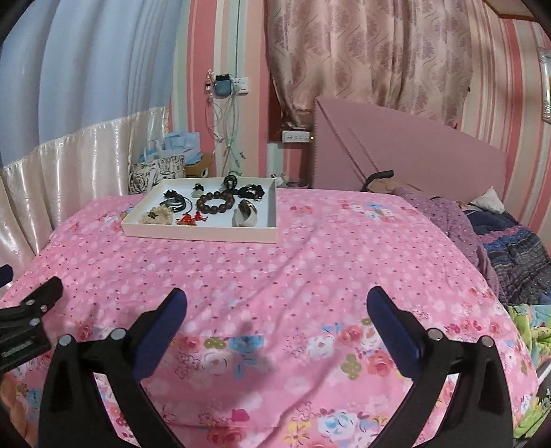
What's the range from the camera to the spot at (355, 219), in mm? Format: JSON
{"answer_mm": 469}
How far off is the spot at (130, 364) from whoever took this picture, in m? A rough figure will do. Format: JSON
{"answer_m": 0.05}
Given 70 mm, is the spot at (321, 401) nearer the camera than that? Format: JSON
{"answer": false}
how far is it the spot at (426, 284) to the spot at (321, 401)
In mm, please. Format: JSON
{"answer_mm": 266}
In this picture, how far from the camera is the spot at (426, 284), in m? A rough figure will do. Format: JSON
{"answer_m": 0.30}
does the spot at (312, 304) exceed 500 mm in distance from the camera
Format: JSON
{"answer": false}
